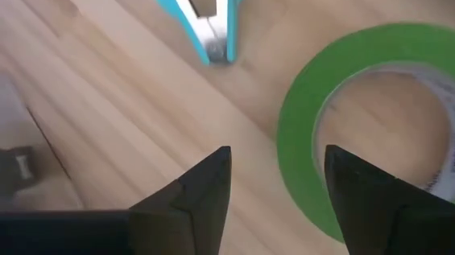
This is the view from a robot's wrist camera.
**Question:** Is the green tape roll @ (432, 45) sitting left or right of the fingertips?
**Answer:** Right.

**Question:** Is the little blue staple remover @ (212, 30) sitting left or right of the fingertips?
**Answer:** Left.

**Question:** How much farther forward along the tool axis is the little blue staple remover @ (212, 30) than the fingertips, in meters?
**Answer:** 0.062 m.

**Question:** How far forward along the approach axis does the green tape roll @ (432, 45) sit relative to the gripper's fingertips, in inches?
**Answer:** 1.3 in.

